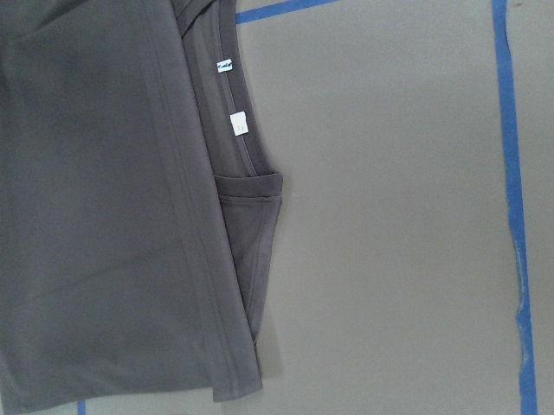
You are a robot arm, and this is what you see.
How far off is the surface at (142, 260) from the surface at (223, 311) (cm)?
My estimate is 9.3 cm.
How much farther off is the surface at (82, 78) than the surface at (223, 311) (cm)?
I'd say 5.5 cm.
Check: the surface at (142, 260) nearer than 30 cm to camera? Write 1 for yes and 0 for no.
0
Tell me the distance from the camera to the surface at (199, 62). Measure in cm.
I'd say 35.8 cm.
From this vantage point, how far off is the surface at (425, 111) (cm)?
Looks like 29.9 cm.
